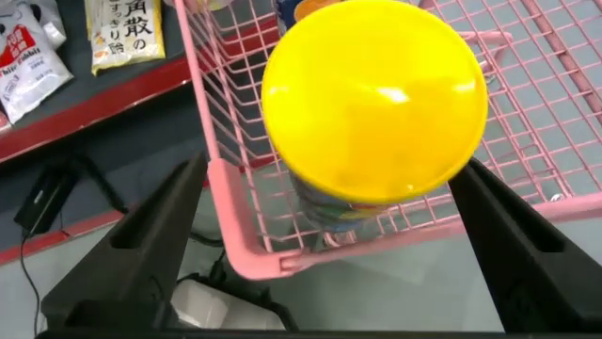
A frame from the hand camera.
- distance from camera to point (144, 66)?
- 19.5 in
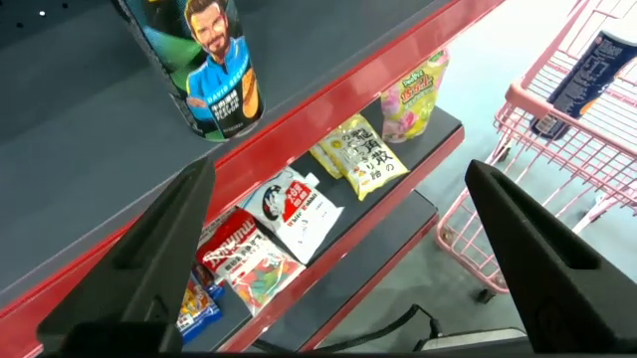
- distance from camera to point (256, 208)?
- 24.7 in
